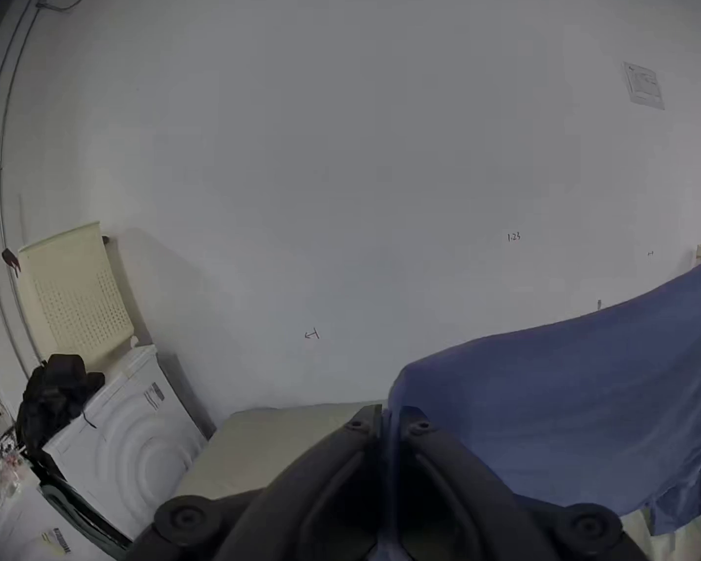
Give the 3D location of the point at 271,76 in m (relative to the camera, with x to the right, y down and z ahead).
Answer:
(-0.243, -0.569, 0.639)

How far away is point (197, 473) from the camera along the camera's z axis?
651 millimetres

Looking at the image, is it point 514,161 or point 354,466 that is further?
point 514,161

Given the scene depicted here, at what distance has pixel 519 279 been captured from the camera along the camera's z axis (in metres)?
0.70

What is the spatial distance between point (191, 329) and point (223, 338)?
146mm

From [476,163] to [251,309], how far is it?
0.79 m

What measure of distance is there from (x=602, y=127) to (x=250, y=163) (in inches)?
41.60

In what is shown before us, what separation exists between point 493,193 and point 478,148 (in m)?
0.13

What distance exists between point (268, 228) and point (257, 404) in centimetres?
66.5

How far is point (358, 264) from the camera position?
0.76m

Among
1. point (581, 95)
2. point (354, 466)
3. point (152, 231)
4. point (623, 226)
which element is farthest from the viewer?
point (152, 231)

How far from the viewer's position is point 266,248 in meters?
0.79

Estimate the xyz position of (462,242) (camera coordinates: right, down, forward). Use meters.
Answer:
(0.299, -0.104, 0.704)

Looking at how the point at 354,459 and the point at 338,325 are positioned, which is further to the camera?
the point at 338,325

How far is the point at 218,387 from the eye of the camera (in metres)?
0.99

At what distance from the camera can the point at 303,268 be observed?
0.79m

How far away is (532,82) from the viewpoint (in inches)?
21.06

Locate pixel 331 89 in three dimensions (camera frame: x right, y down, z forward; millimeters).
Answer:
(-68, -505, 634)

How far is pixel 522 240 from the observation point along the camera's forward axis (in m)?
0.67

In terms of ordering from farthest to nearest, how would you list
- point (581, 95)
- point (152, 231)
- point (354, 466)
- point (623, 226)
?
point (152, 231) → point (623, 226) → point (581, 95) → point (354, 466)

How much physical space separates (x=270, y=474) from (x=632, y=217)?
1377 mm

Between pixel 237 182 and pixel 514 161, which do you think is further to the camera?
pixel 237 182

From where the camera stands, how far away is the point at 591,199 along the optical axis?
59.6cm
